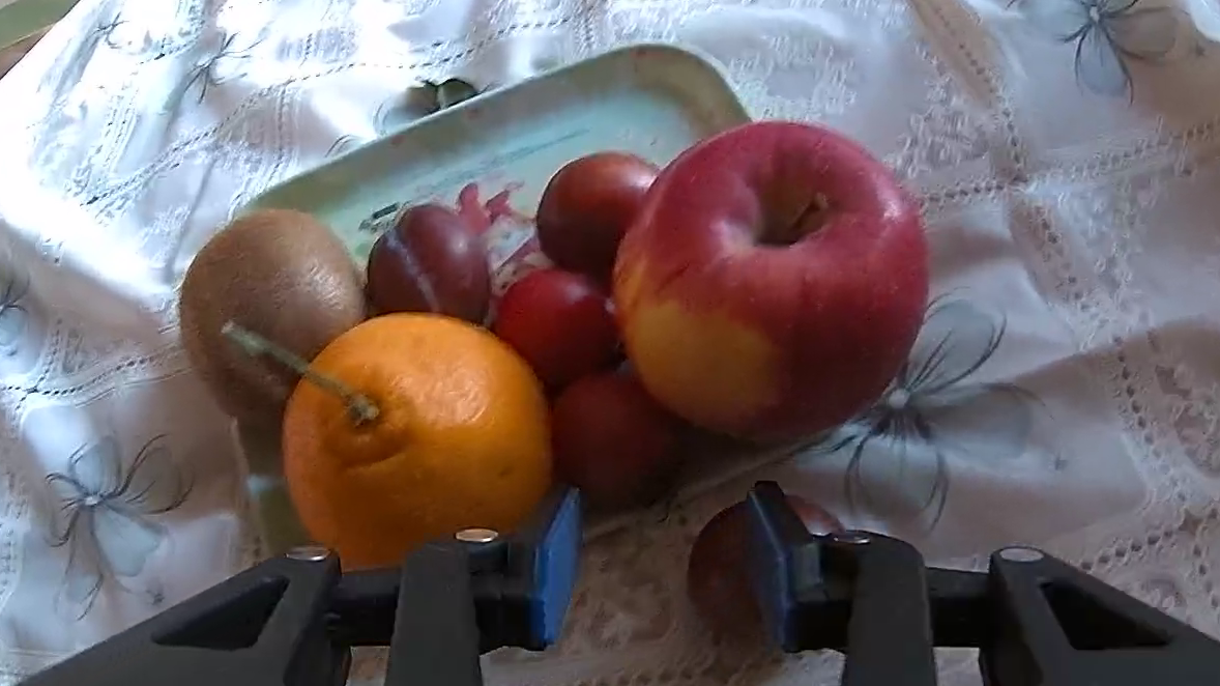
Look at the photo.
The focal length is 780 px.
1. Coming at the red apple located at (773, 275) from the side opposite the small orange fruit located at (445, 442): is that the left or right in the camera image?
right
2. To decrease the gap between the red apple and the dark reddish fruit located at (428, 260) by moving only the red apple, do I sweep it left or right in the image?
left
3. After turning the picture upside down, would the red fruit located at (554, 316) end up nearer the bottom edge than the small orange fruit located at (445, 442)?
yes
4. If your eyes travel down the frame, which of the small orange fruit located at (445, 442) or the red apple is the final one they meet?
the small orange fruit
